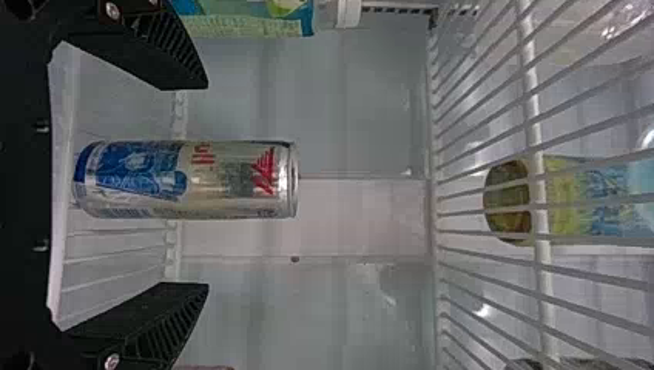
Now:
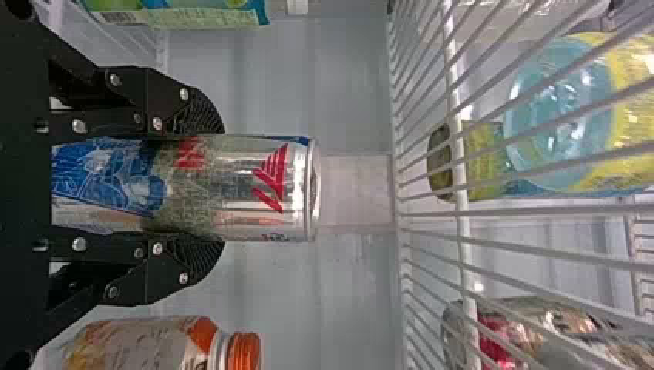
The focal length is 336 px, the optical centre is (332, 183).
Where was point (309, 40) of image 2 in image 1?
[342, 53]
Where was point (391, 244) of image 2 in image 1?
[426, 278]
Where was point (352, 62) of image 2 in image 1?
[388, 78]
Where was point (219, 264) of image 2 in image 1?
[237, 292]
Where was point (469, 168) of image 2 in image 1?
[555, 217]
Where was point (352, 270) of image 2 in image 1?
[381, 304]
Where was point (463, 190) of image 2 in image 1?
[545, 240]
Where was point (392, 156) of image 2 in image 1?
[431, 182]
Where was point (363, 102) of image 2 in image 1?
[398, 122]
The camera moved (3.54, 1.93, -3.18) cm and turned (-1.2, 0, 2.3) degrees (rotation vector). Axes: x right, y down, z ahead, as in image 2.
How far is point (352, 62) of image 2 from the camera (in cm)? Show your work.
Match in image 1: (388, 78)
Lens distortion: small
Without the rotation = (388, 78) rotated by (1.2, 0, -2.3) degrees = (384, 68)
Disparity in x = 384 - 352 = 32 px
Pixels from centre = 384 - 332 = 52 px
Depth = (focal length * move right - pixels from centre * move ahead) / disparity = (336 * 3.54 - 52 * (-3.18)) / 32 = (1189.44 - (-165.36)) / 32 = 1354.8 / 32 = 42.3 cm
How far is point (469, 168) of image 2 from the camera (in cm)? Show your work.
Match in image 1: (555, 217)
Lens distortion: small
Without the rotation = (555, 217) rotated by (1.2, 0, -2.3) degrees = (556, 201)
Disparity in x = 556 - 469 = 87 px
Pixels from centre = 556 - 332 = 224 px
Depth = (focal length * move right - pixels from centre * move ahead) / disparity = (336 * 3.54 - 224 * (-3.18)) / 87 = (1189.44 - (-712.32)) / 87 = 1901.76 / 87 = 21.9 cm
